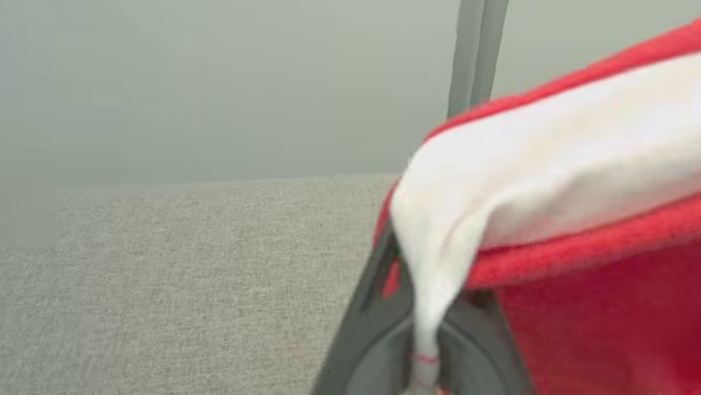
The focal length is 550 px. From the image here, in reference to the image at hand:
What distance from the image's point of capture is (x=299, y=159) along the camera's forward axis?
699 mm

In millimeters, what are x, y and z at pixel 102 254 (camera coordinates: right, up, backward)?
(-135, -31, -311)

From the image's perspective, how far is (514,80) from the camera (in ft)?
2.295

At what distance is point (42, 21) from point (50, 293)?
40.0cm

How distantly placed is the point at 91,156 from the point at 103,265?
40.1 centimetres

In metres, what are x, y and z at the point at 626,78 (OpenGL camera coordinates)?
(0.043, 0.019, -0.081)

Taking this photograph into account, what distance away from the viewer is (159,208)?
1.159ft

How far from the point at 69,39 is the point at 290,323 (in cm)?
47.0

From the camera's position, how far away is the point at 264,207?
0.354 metres

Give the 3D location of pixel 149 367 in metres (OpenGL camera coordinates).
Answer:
(-0.086, -0.074, -0.243)

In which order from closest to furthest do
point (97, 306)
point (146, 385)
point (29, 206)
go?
point (146, 385) < point (97, 306) < point (29, 206)

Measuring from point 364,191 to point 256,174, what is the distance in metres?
0.353

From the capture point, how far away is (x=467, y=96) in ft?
2.246

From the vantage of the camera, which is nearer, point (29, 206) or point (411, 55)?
point (29, 206)

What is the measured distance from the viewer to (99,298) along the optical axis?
280mm

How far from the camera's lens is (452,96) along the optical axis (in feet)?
2.237

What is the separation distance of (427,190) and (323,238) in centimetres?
24.0

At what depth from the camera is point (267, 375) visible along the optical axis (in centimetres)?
23.8

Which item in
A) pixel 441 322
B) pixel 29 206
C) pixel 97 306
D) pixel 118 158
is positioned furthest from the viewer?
pixel 118 158

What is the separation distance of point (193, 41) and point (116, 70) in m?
0.090

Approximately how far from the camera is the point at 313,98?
65.6 centimetres

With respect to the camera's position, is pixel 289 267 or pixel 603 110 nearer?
pixel 603 110
